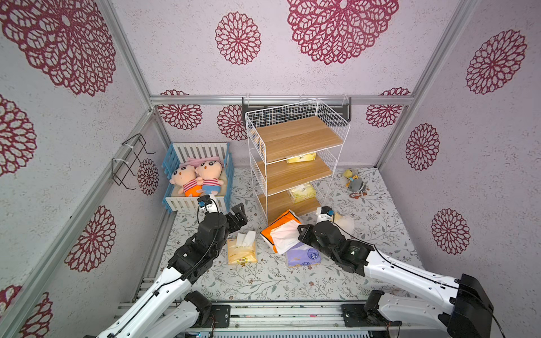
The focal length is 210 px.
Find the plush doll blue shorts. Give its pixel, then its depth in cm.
(210, 172), 100.9 cm
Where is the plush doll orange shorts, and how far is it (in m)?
(185, 177), 1.020 m
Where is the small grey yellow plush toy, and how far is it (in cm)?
(355, 184), 108.6 cm
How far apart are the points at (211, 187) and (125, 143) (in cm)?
37.5
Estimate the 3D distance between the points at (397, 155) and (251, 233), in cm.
87.2
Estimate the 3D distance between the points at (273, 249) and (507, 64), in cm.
90.3
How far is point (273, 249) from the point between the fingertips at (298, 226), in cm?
13.0
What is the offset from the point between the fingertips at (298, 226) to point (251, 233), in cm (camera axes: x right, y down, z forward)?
-18.4, 4.3, 6.5
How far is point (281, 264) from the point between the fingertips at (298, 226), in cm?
20.4
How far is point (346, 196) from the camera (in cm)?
111.2
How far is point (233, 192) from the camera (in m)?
1.13
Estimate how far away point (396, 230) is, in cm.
98.7
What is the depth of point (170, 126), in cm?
106.6
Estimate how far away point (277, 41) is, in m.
0.79
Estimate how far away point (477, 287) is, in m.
0.43
